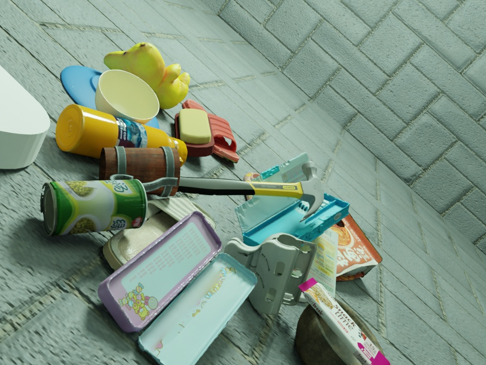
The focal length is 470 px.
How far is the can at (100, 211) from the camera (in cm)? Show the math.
Edges: (40, 209), (146, 205)
Real span across the line of sight ≈ 13.7 cm
Span in the image = √((146 − 40)² + (209 − 205)²) = 106 px
Depth = focal length × real span ÷ span in the image = 470 × 13.7 ÷ 106 = 60.7 cm
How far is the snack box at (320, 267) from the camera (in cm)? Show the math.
Edges: (333, 230), (329, 294)
Real span across the line of sight ≈ 13.2 cm
Span in the image = √((333 − 329)² + (294 − 230)²) = 64 px
Depth = focal length × real span ÷ span in the image = 470 × 13.2 ÷ 64 = 96.9 cm
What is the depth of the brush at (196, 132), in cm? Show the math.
Edges: (194, 108), (194, 157)
Real span across the line of sight ≈ 10.9 cm
Span in the image = 157 − 108 = 49 px
Depth = focal length × real span ÷ span in the image = 470 × 10.9 ÷ 49 = 104.6 cm
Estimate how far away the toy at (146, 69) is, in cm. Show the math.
Edges: (112, 51), (178, 103)
Real span across the line of sight ≈ 19.0 cm
Span in the image = √((178 − 112)² + (103 − 51)²) = 84 px
Depth = focal length × real span ÷ span in the image = 470 × 19.0 ÷ 84 = 106.3 cm
